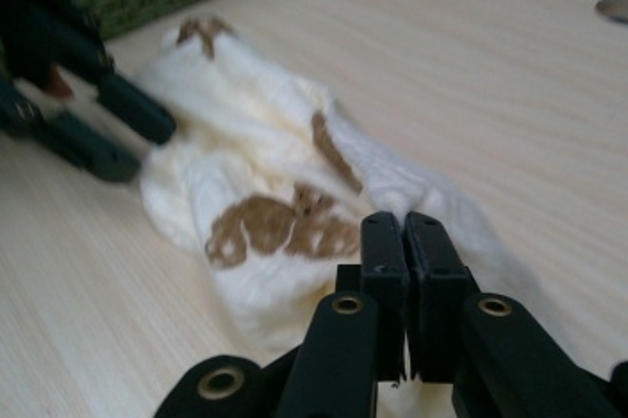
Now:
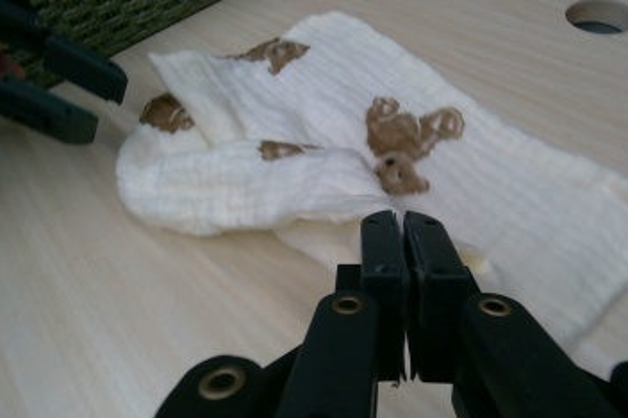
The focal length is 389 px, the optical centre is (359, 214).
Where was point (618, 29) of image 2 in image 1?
out of view
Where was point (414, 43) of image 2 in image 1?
[452, 30]
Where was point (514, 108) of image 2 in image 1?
[558, 91]
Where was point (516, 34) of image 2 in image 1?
[551, 25]
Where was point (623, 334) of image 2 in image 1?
out of view
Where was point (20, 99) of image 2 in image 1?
moved
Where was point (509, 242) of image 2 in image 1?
[568, 213]
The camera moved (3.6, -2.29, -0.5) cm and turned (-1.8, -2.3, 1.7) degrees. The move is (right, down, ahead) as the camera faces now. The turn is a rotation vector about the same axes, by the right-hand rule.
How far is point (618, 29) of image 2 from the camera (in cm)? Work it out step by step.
Same point in image 1: out of view, so can't triangulate
Estimated depth ≈ 28.4 cm
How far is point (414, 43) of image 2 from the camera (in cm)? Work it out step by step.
Same point in image 1: (452, 30)
Lens distortion: small
Corrected for the turn = (452, 30) rotated by (1.8, 2.3, -1.7) degrees = (464, 10)
Parallax in x = 464 - 414 = 50 px
Pixels from centre = 464 - 359 = 105 px
Depth = (focal length · move right - pixels from centre · move ahead) / parallax = (389 · 3.6 - 105 · (-0.5)) / 50 = (1400.4 - (-52.5)) / 50 = 1452.9 / 50 = 29.1 cm
